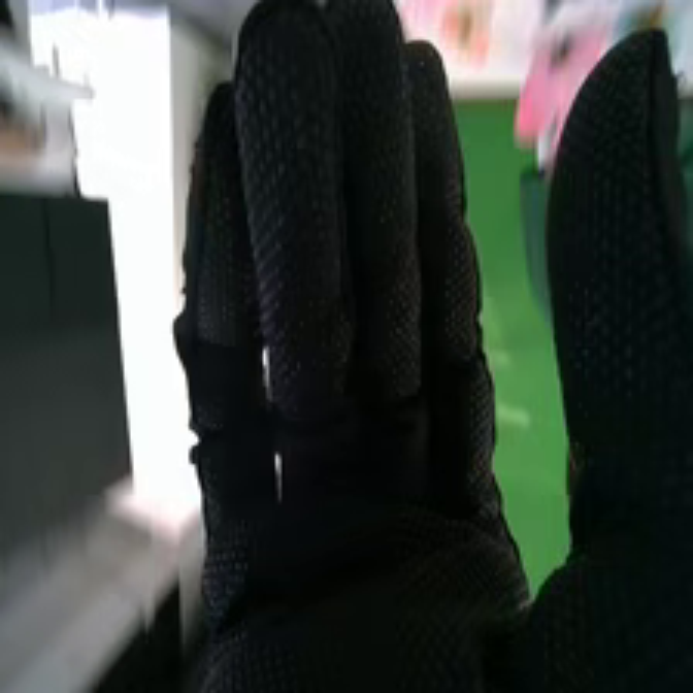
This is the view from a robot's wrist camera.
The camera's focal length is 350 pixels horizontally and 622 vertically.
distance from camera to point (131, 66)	2.102 m
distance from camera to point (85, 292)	0.614 m
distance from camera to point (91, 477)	0.638 m
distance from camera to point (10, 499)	0.540 m
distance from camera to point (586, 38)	0.271 m
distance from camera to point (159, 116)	2.166 m
